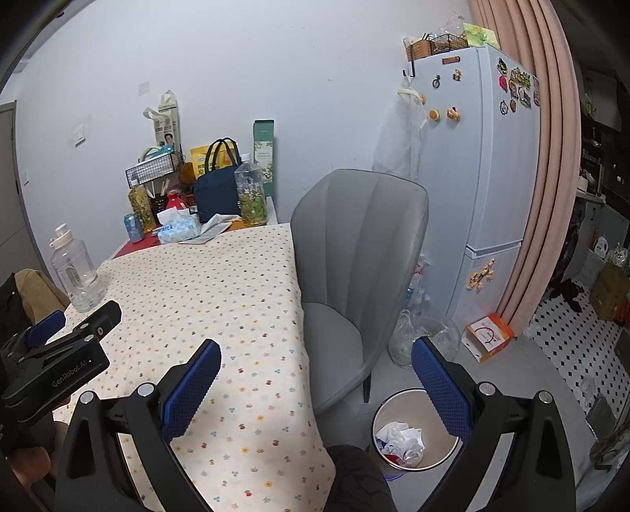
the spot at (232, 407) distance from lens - 10.3 inches
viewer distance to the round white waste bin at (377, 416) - 21.0 inches
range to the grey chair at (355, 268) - 28.7 inches
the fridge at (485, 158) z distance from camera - 25.7 inches
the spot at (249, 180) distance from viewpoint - 26.7 inches
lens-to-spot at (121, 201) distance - 36.8 inches
